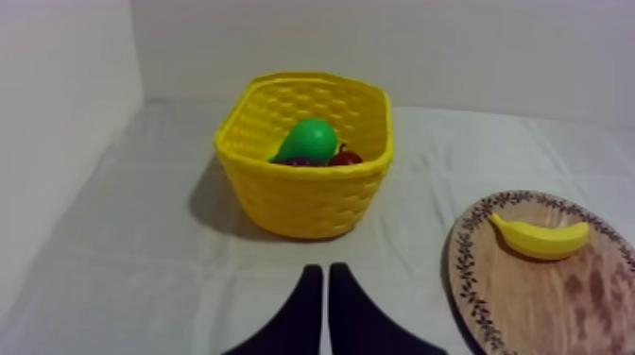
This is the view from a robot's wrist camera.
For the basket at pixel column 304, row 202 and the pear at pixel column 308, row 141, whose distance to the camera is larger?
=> The pear is further away.
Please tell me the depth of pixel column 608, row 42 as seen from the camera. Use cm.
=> I'd estimate 56.3 cm.
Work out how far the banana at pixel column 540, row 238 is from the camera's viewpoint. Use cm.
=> Looks like 36.8 cm.
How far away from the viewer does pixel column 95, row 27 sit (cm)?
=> About 46.6 cm.
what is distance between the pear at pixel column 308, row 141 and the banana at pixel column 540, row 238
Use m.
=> Somewhere around 0.310 m.
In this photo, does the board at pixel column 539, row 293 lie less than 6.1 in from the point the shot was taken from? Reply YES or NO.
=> NO
